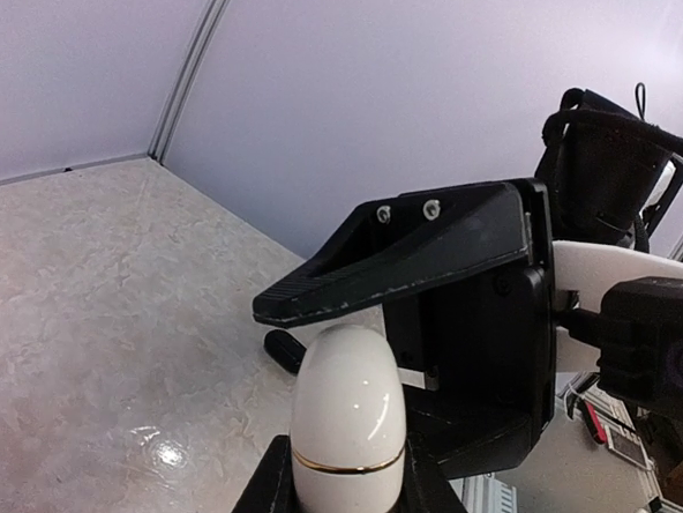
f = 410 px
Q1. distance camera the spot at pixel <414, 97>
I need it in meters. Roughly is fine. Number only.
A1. 0.67

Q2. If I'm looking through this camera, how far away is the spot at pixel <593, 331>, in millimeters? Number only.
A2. 119

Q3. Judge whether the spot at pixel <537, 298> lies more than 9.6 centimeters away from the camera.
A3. yes

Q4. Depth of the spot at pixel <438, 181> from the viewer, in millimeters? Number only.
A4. 700

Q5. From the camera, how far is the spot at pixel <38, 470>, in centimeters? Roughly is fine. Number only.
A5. 22

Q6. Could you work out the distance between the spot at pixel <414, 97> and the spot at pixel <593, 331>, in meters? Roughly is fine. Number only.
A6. 0.62

